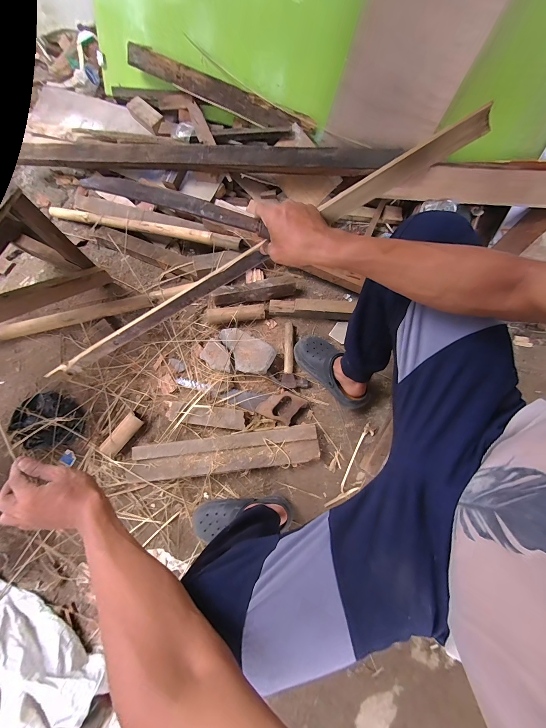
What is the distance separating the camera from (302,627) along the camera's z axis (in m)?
0.295

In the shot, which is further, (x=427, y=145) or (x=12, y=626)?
(x=12, y=626)

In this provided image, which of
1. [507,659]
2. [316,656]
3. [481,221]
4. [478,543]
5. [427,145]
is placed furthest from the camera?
[481,221]

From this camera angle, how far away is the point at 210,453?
0.769m

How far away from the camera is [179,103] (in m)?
0.945

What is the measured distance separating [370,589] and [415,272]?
0.399 m

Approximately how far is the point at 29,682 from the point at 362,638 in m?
0.839

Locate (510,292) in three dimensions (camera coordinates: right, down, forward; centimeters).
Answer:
(27.3, -8.2, 30.7)

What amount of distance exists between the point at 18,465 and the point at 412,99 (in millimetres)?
1246

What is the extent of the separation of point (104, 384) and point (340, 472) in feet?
2.597

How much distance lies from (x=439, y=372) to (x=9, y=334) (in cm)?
122.4

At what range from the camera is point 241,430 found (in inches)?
31.34

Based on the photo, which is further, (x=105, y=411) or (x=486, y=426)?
(x=105, y=411)

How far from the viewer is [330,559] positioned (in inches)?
13.21

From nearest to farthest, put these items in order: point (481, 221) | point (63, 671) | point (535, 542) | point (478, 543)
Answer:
point (535, 542) → point (478, 543) → point (63, 671) → point (481, 221)

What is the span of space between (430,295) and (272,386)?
57.3cm

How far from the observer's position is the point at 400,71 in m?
0.715

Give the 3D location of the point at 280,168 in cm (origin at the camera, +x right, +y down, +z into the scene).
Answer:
(2.6, -64.5, 88.0)

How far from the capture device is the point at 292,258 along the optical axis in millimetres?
356

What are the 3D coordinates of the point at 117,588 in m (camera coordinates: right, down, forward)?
(-0.157, 0.226, 0.269)

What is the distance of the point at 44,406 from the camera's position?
2.595 ft

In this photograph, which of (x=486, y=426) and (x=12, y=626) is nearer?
(x=486, y=426)

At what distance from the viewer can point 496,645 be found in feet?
0.610
